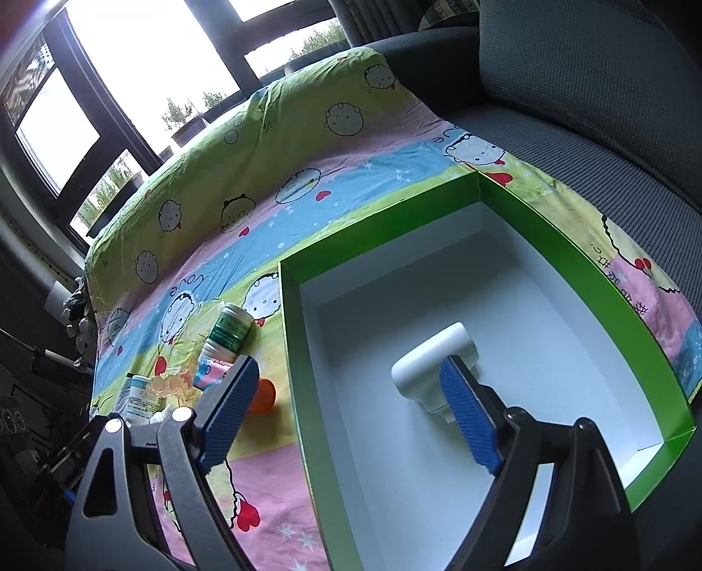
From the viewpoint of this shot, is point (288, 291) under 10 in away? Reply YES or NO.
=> YES
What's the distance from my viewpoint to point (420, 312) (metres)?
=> 0.228 m.
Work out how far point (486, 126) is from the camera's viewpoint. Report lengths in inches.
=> Roughly 15.9 in.
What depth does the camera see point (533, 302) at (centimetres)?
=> Roughly 18.8 cm.
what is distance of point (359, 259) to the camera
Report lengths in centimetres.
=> Its depth is about 24.6 cm.
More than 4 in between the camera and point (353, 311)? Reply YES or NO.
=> YES
